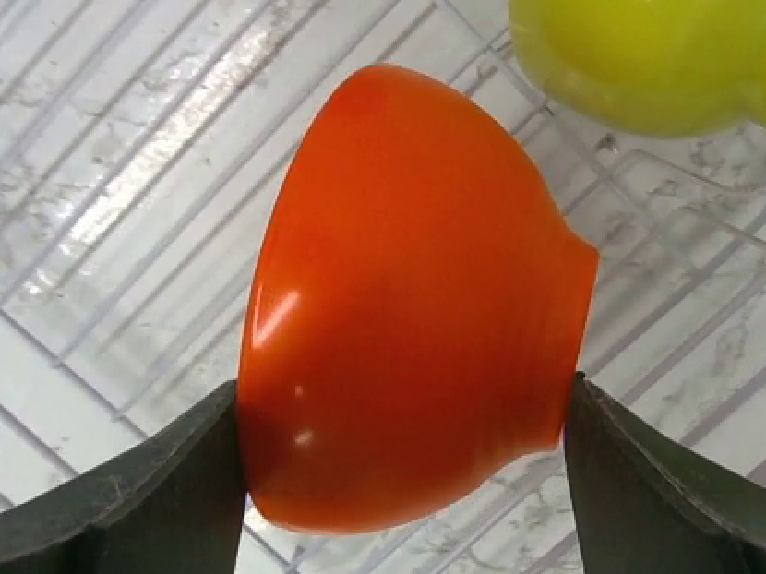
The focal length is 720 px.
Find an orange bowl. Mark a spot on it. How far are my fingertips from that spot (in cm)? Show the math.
Where the fingertips would meet: at (408, 399), depth ≈ 14.9 cm
Orange bowl: at (384, 279), depth ≈ 12.4 cm
Forward = object depth - fingertip depth = 12.4 - 14.9 = -2.5 cm
Right of the fingertips ≈ -0.4 cm
Down from the fingertips ≈ -2.4 cm
Distance = sqrt(forward^2 + right^2 + down^2) = sqrt((-2.5)^2 + (-0.4)^2 + (-2.4)^2) = 3.5 cm
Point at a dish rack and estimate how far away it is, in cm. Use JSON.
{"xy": [34, 168], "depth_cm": 27.3}
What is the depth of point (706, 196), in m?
0.273
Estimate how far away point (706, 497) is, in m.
0.086
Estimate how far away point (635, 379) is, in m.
0.287
